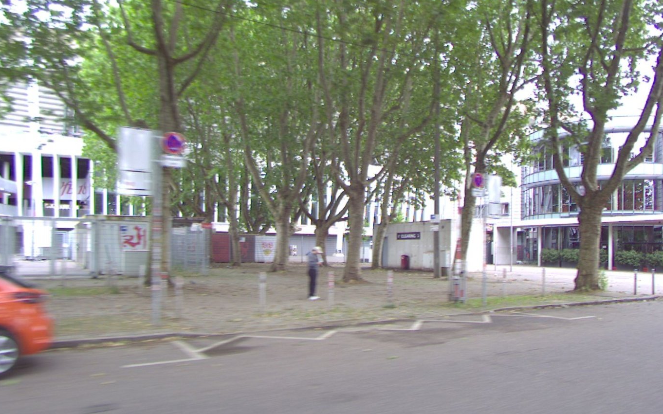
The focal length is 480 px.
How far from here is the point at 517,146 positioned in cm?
2831

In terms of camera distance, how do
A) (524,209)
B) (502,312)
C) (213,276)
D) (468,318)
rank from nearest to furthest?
1. (468,318)
2. (502,312)
3. (213,276)
4. (524,209)

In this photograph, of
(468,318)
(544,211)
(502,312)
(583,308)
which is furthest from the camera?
(544,211)

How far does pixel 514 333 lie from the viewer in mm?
8747

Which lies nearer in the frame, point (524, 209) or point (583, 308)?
point (583, 308)

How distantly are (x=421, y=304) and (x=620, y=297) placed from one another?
8.09 m

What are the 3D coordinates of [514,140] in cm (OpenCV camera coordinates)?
(1140, -394, 3019)

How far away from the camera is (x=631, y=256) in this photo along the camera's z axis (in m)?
40.8

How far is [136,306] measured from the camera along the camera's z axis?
11461 millimetres

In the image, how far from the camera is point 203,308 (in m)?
11.4

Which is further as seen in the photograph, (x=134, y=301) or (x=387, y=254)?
(x=387, y=254)

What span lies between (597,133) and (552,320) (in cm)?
1151

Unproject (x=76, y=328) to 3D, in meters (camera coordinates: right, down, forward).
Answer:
(-4.55, 2.08, 8.42)

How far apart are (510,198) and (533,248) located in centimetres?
750

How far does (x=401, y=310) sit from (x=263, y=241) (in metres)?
35.0

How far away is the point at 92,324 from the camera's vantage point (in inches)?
342

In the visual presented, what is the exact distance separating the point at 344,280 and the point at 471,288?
5.18 meters

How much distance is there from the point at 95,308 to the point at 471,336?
27.4 ft

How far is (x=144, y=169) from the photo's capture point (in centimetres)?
930

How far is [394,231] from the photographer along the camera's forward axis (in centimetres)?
3700

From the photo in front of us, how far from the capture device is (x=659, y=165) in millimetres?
47332

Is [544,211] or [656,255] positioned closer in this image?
[656,255]

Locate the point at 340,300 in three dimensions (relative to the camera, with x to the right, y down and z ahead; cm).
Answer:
(27, 261, 1379)
